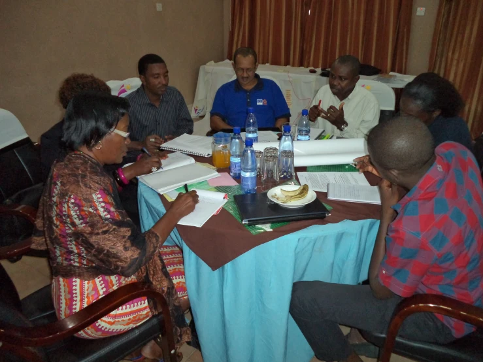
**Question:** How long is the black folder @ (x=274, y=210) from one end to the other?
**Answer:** It comes to about 1.2 feet.

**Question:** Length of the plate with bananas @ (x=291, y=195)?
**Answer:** It comes to about 0.7 feet.

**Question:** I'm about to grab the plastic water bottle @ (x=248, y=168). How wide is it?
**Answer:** Approximately 0.2 feet.

